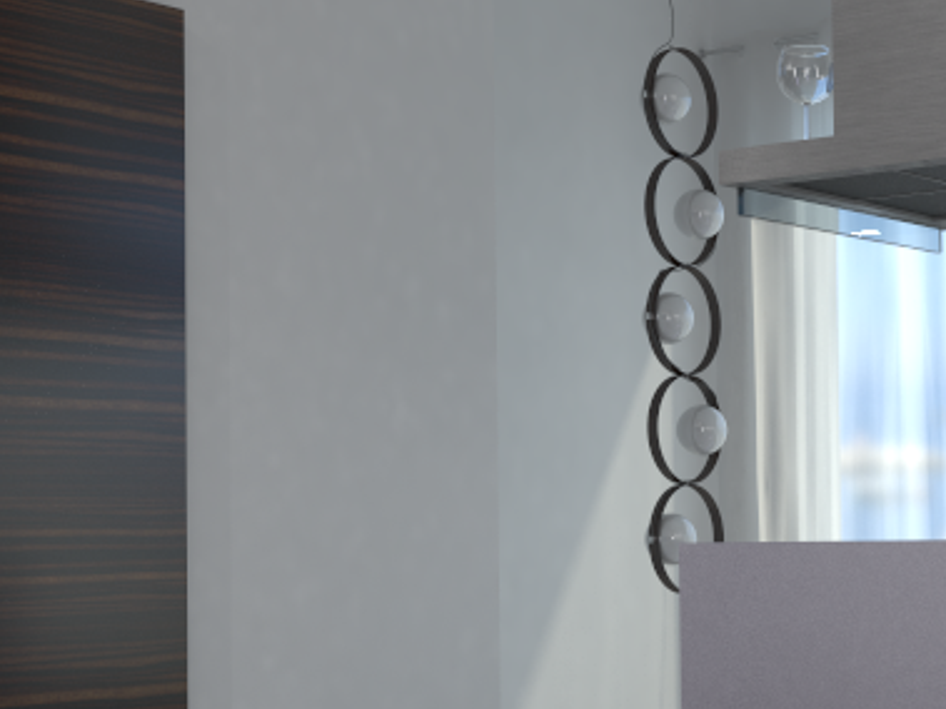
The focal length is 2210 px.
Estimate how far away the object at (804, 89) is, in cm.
460.2
